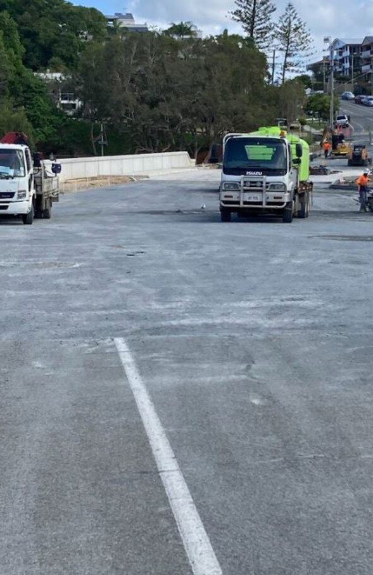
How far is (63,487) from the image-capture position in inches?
242

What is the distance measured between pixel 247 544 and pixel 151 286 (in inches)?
399

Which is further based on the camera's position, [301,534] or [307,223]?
[307,223]

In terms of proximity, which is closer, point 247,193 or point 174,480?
point 174,480

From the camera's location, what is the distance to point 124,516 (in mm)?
5644

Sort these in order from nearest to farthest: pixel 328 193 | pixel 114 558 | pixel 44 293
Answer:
pixel 114 558, pixel 44 293, pixel 328 193

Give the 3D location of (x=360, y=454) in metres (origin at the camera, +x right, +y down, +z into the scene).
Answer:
(1.27, 1.21, 6.86)

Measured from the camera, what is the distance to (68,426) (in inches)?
297

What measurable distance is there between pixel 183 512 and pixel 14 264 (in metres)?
12.7

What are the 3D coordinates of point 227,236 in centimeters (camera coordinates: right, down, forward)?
(105, -131, 2413)

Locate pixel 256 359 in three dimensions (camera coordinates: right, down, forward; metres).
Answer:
(0.73, 0.76, 9.93)

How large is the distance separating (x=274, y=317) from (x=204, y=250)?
27.0 feet

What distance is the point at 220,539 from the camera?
5309mm

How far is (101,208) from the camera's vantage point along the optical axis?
37.1 metres

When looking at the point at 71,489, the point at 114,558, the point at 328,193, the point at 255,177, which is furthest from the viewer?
the point at 328,193

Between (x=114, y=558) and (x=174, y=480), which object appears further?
(x=174, y=480)

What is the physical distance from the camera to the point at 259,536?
535cm

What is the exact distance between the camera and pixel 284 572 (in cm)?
487

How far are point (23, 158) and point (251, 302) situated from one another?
15638 mm

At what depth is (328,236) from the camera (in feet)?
80.2

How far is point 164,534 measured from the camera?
17.7ft

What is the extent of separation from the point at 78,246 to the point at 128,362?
11.7m

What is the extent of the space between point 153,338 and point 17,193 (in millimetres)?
16906
